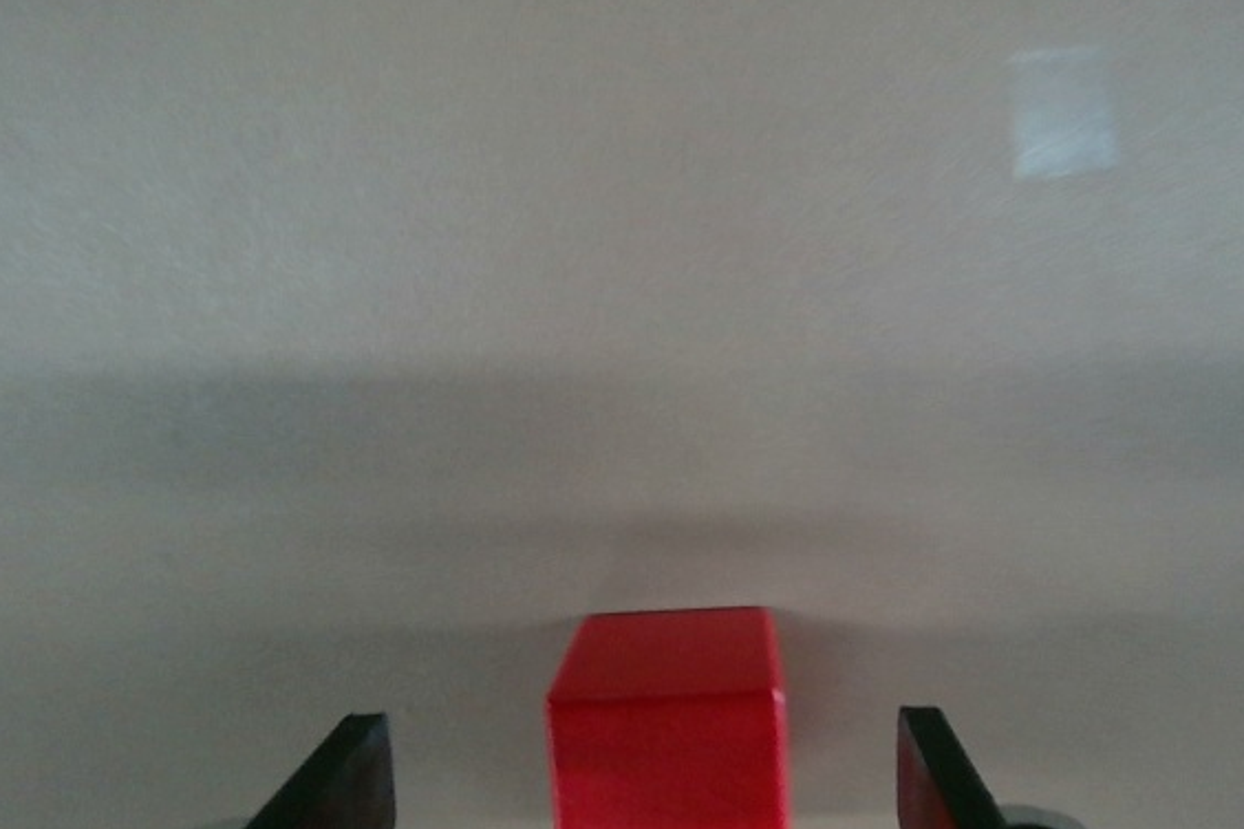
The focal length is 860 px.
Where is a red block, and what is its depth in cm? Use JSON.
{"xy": [667, 790], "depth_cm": 17.7}
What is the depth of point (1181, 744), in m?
0.23
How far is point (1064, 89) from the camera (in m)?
0.21
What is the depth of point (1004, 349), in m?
0.21
